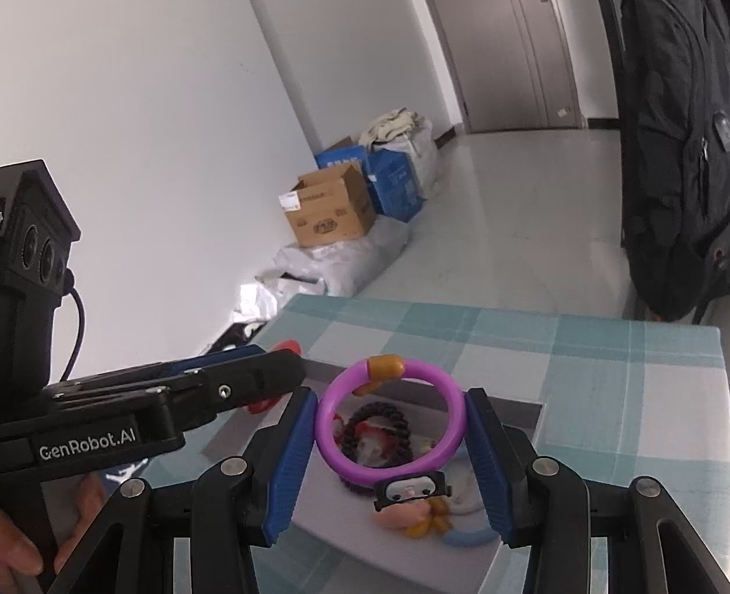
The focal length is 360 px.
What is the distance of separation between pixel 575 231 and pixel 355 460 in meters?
1.126

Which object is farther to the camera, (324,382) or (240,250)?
(240,250)

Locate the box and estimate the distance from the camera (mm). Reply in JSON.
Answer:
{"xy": [401, 556], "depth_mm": 162}

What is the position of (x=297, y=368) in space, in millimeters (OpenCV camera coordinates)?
(-29, 31, 150)

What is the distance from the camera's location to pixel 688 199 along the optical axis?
249mm

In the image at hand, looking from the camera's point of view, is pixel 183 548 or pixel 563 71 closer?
pixel 183 548

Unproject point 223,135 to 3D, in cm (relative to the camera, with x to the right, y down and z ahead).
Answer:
(-47.6, -53.3, 104.5)

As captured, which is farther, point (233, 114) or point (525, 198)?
point (525, 198)

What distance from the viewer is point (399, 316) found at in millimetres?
338

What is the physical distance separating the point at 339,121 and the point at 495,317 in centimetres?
145.6

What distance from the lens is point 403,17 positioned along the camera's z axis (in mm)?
1735

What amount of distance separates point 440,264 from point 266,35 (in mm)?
1111

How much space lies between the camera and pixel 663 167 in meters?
0.261

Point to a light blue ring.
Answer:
[466,536]

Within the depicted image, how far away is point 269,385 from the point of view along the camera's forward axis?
138mm

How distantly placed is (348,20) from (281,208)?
3.500ft

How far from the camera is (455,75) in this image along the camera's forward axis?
2.084 m

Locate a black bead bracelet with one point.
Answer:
[376,431]

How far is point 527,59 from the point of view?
1.733 m

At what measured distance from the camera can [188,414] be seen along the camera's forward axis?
0.102 m
